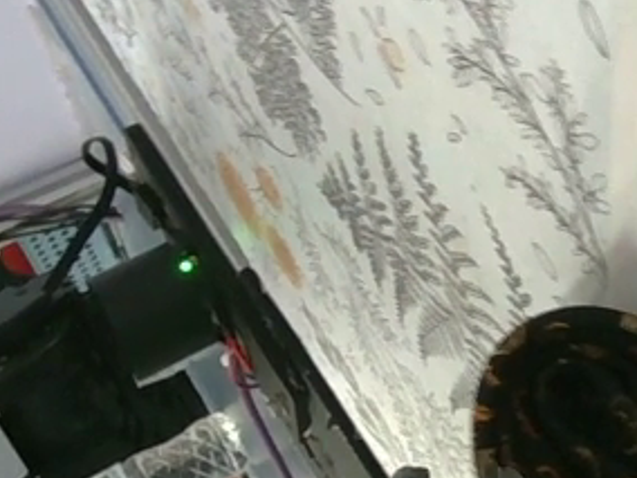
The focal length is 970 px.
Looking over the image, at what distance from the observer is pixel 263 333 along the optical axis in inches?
19.68

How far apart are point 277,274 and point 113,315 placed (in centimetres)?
12.4

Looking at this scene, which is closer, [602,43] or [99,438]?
[602,43]

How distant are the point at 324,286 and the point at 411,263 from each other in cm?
10.0

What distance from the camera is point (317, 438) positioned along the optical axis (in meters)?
0.51

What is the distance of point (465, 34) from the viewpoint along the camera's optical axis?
0.609ft

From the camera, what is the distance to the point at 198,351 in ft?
1.79

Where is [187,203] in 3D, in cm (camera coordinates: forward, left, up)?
(52.5, 6.6, 1.7)

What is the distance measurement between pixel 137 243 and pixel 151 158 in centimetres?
9.2

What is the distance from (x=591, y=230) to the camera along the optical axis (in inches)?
6.77

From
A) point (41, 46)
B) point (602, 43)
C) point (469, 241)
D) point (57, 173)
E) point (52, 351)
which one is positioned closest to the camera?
point (602, 43)

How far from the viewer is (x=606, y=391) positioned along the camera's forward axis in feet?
0.51

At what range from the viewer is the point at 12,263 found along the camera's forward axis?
0.93m

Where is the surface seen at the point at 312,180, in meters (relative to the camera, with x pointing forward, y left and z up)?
(0.320, 0.001, 0.018)

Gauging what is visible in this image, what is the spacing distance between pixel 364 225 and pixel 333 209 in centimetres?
2.3

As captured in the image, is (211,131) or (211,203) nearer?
(211,131)

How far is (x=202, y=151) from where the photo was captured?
0.46 metres

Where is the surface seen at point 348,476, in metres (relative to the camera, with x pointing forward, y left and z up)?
(0.483, -0.016, -0.120)

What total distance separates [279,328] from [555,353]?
12.94 inches

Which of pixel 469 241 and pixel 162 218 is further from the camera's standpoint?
pixel 162 218

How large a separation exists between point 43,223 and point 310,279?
1.857ft

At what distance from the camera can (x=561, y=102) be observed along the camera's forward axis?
16.4 cm

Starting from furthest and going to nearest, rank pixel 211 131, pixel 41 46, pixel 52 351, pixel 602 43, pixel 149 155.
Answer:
pixel 41 46
pixel 149 155
pixel 52 351
pixel 211 131
pixel 602 43
